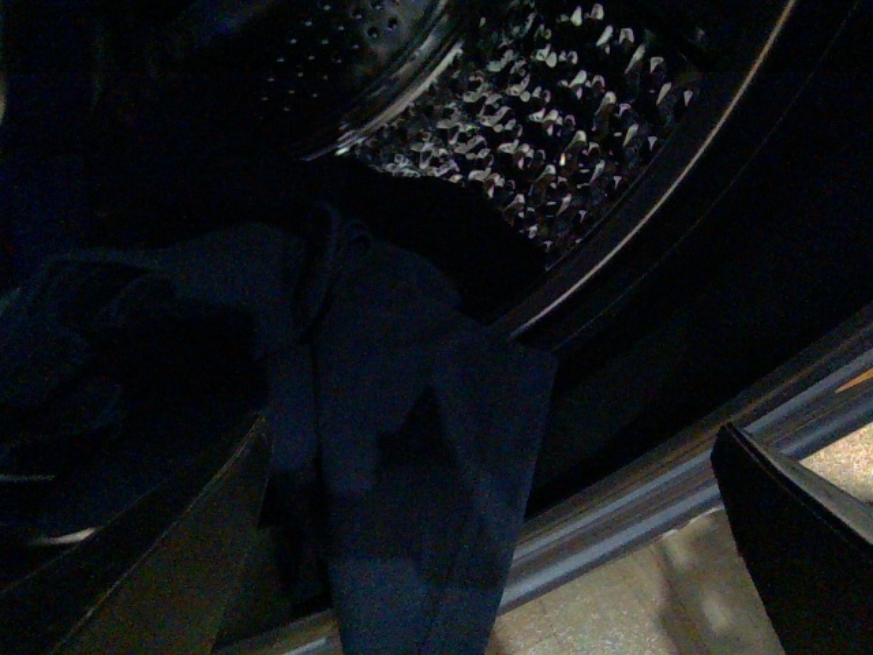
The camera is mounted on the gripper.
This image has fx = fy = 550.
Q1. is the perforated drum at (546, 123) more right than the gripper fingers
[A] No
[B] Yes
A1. B

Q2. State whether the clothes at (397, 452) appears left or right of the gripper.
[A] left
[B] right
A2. A

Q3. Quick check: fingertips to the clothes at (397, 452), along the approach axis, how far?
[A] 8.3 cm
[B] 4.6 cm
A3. A

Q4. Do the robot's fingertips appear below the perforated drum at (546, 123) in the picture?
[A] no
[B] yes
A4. B

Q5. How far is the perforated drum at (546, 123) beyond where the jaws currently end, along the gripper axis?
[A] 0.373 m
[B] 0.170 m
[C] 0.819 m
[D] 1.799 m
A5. A

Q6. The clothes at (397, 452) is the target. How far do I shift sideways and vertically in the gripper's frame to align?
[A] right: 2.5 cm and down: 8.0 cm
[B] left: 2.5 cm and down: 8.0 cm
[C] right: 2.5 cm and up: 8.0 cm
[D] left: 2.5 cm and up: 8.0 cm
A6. B

